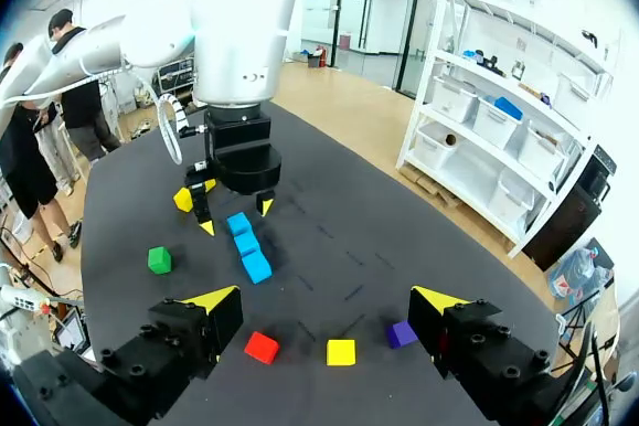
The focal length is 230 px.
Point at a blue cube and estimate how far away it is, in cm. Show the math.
Location: (256, 265)
Edge pixels: (250, 253), (264, 280)
Apparent size = sqrt((264 - 250)^2 + (280 - 253)^2) = 30 px
Physical size ≈ 4.1 cm
Depth = focal length * physical size / apparent size = 230 * 4.1 / 30 = 31.4 cm
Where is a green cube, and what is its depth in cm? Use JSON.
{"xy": [158, 255], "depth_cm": 27.9}
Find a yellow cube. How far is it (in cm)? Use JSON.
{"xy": [340, 349], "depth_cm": 23.3}
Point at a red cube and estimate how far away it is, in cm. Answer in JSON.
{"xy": [262, 348], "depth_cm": 22.3}
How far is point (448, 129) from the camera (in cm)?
139.5
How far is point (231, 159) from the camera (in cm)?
22.2
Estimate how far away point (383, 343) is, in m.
0.266
